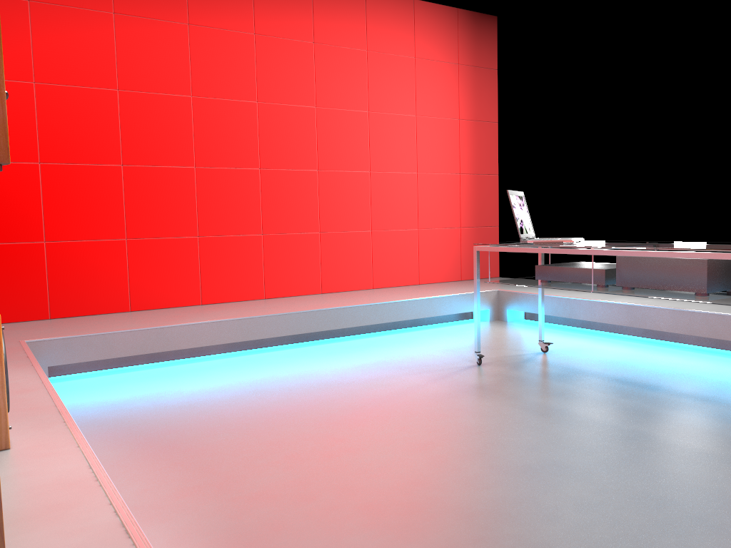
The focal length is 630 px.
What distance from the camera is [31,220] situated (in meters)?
4.00

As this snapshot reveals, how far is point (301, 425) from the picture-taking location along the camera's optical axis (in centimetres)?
260

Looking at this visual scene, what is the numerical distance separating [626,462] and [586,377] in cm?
117

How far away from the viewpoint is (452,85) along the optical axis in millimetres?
5787

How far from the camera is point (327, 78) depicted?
509 cm

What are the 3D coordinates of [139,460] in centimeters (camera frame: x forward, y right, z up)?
(225, -80, -66)

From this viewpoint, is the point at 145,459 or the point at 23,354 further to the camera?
the point at 23,354

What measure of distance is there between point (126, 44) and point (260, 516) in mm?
3568

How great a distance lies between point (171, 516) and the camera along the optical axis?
1.81 m

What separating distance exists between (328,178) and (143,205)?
1.49 m

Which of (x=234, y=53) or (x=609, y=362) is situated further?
(x=234, y=53)

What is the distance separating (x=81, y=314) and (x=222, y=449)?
7.63 feet

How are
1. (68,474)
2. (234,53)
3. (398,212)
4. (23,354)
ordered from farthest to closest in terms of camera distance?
(398,212) → (234,53) → (23,354) → (68,474)

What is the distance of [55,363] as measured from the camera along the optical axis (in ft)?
11.1

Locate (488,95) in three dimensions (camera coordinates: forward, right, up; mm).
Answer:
(6032, 1173, 1697)

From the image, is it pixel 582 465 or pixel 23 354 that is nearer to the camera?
pixel 582 465

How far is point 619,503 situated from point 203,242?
350cm

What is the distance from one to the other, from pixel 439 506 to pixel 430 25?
15.7ft

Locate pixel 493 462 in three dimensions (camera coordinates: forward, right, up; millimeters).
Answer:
(2158, 437, -641)

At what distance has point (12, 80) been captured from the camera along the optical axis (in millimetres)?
3906

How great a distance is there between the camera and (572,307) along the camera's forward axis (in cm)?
452

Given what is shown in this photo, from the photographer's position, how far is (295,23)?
16.1 ft

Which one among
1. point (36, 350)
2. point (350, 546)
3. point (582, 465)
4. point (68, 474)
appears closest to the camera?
point (68, 474)
